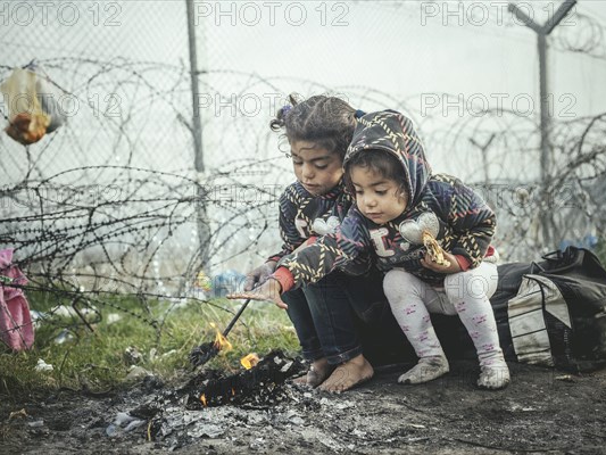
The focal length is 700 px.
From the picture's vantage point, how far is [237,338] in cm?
407

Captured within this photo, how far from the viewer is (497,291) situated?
338 cm

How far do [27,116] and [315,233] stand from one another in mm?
2188

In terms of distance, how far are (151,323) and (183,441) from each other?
1.12 m

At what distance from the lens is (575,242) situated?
21.8 ft

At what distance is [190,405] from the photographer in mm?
2823

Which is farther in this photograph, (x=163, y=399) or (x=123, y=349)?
(x=123, y=349)

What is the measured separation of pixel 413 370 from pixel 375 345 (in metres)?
0.30

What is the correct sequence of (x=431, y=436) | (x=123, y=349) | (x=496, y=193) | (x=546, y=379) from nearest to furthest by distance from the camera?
(x=431, y=436), (x=546, y=379), (x=123, y=349), (x=496, y=193)

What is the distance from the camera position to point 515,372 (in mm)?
3170

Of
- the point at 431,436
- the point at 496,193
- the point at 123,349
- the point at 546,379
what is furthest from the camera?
the point at 496,193

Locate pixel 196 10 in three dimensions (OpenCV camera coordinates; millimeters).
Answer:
(-832, -1687, 5424)

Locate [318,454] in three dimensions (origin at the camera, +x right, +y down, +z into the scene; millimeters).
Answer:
(55, 777, 2385)

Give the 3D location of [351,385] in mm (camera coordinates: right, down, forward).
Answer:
(216, 697, 3080)

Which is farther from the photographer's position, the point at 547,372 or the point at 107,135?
the point at 107,135

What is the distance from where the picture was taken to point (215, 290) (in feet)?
17.9

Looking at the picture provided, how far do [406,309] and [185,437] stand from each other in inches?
42.9

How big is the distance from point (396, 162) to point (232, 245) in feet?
9.38

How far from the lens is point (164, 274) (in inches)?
241

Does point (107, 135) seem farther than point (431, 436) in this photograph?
Yes

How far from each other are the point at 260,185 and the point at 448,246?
2063 mm

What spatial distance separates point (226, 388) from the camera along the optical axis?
2897 mm

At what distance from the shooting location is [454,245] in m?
2.97
